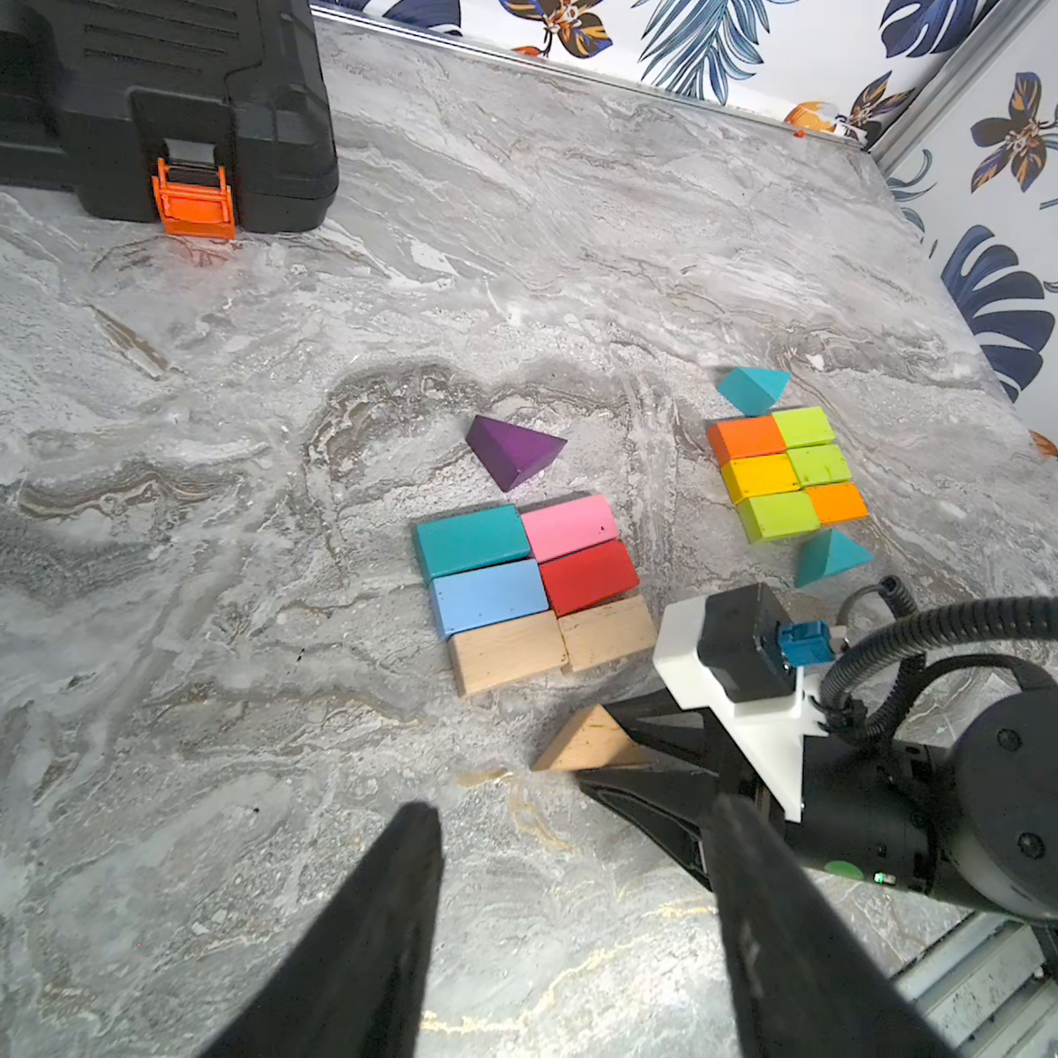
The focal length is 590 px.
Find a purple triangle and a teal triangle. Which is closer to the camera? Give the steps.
Purple triangle: pixel (514, 450), depth ≈ 36.8 cm
Teal triangle: pixel (831, 553), depth ≈ 42.2 cm
Depths: 36.8 < 42.2
Closer to the camera: purple triangle
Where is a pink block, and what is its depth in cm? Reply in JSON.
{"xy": [567, 526], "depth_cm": 35.7}
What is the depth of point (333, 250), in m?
0.382
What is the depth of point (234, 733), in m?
0.263
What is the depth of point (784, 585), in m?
0.426
